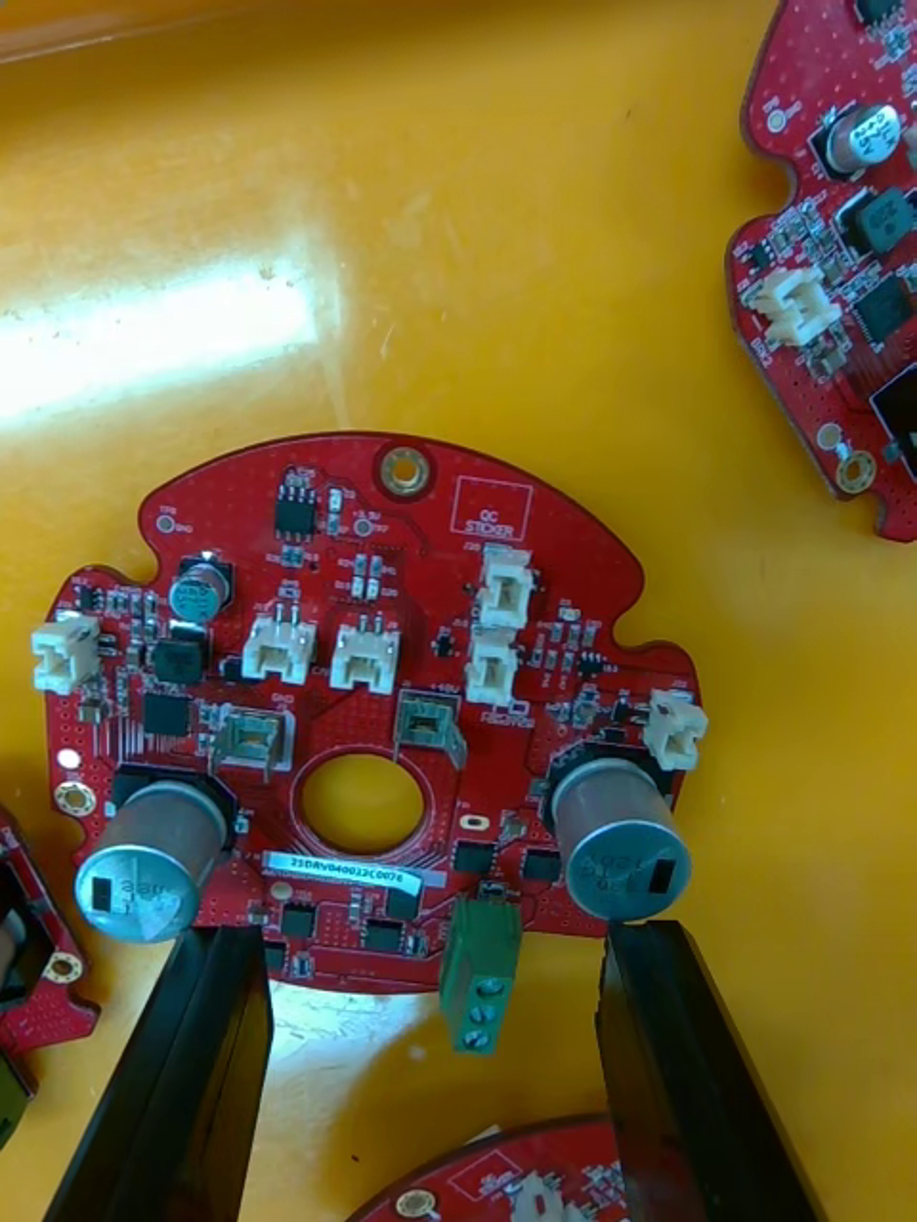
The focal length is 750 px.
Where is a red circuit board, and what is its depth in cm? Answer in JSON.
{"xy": [428, 562], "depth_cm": 9.7}
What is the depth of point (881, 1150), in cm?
13.5
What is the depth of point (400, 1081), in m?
0.127
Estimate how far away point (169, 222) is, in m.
0.099
